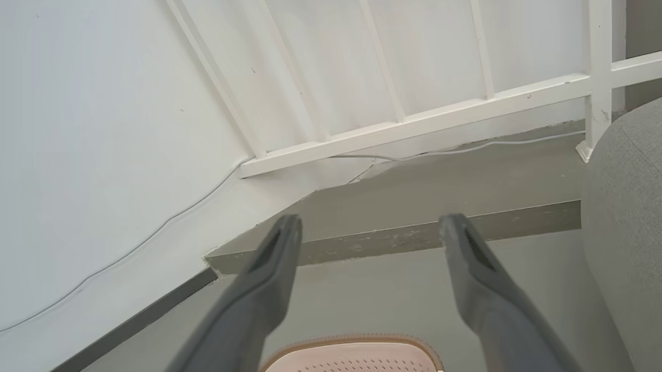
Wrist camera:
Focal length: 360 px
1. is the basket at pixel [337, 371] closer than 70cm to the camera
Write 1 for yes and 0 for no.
1
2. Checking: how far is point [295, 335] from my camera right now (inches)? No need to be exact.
about 28in
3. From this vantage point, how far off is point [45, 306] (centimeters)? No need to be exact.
about 86cm
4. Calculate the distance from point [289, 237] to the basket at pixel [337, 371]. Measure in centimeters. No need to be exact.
about 51cm
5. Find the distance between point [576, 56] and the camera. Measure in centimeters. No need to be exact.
about 71cm
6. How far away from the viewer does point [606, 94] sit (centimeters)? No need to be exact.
about 62cm
